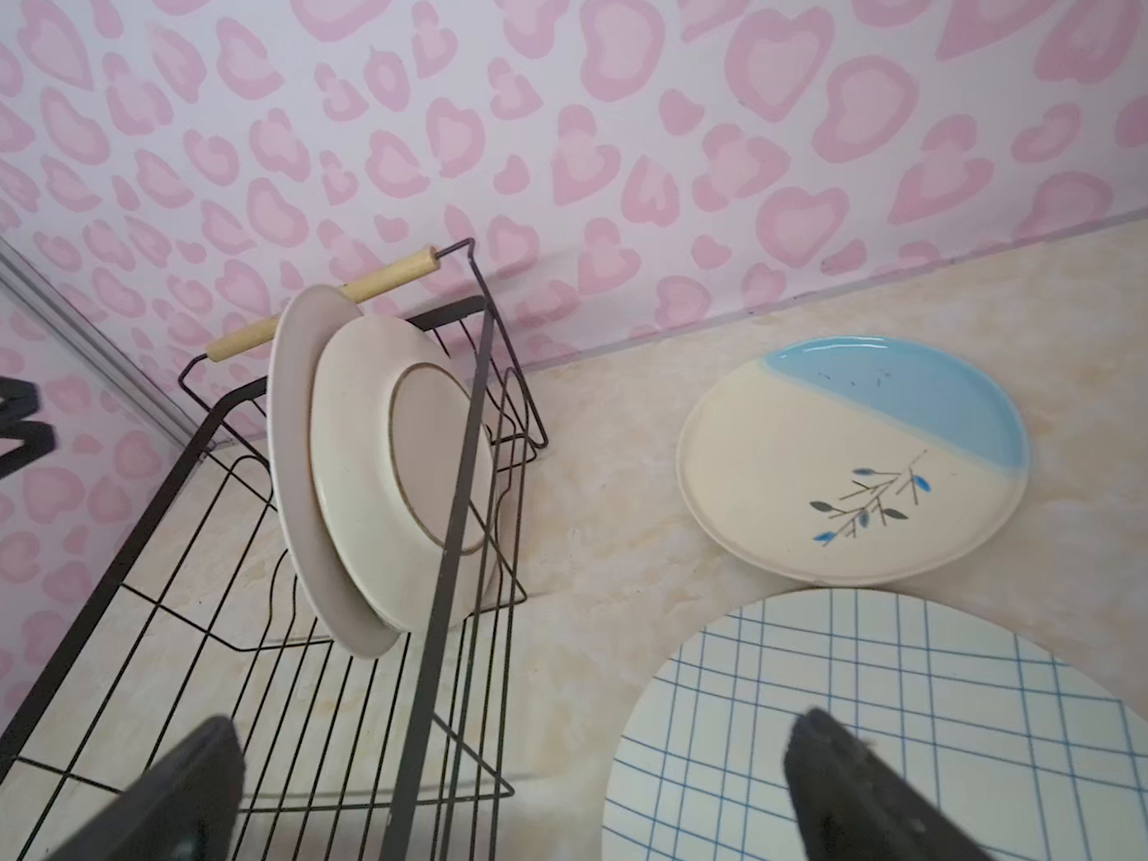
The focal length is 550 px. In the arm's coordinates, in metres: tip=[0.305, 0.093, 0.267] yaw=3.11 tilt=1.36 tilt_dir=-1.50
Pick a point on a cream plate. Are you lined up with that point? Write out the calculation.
Cream plate: at (400, 482)
Spot straight below the gripper: below the image
Error right in the image ≈ -0.121 m
Error up in the image ≈ 0.203 m
Image right, in the arm's axes = (cos(yaw), sin(yaw)) = (cos(3.11), sin(3.11)) = (-1.000, 0.032)
Image up, in the arm's axes = (-sin(yaw), cos(yaw)) = (-0.032, -1.000)
Move = error right * image right + error up * image up = -0.121 * (-1.000, 0.032) + 0.203 * (-0.032, -1.000) = (0.115, -0.207) m
Target = tip + move = (0.305, 0.093) + (0.115, -0.207) = (0.420, -0.114) m
Length of the move = sqrt(0.115^2 + (-0.207)^2) = 0.237 m
Lined up (within 0.02 m)? 0.237 >= 0.02, so no
